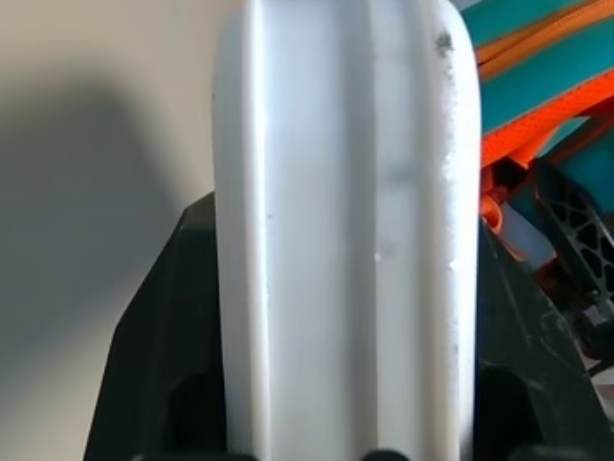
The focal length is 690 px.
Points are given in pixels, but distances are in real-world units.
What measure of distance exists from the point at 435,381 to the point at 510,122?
0.27m

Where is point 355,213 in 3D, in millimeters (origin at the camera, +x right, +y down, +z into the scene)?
(5, -2, 77)

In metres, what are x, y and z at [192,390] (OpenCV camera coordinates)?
(-0.013, 0.018, 0.081)

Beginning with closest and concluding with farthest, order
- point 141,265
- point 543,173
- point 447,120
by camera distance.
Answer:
point 447,120 → point 141,265 → point 543,173

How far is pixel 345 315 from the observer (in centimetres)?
7.8

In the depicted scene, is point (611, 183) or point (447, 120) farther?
point (611, 183)

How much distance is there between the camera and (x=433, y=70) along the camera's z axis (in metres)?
0.07

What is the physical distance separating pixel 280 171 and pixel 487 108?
26.7cm

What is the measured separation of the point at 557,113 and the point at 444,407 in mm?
276

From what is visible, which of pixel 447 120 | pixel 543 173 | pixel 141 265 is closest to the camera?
pixel 447 120

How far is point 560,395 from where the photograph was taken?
3.10 inches

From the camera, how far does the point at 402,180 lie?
76 millimetres

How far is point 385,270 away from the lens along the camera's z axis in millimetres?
77

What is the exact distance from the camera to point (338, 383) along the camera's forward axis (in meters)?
0.08

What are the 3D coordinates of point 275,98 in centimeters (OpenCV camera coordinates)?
(-0.4, -1.5, 7.7)

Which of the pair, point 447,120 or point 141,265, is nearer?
point 447,120

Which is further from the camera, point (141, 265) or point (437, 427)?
point (141, 265)

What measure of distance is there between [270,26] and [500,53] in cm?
27.2

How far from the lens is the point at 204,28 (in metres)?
0.38

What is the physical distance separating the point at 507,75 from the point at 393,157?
26.8 cm

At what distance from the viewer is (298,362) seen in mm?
78

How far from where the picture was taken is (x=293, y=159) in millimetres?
77

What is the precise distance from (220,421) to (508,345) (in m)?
0.04
